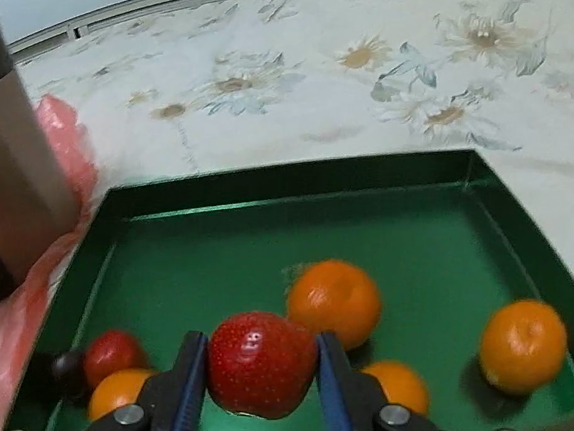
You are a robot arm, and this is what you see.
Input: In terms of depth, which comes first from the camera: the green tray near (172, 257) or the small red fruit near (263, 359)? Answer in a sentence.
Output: It looks like the small red fruit is nearer.
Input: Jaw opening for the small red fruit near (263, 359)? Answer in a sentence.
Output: It's about 3.1cm across.
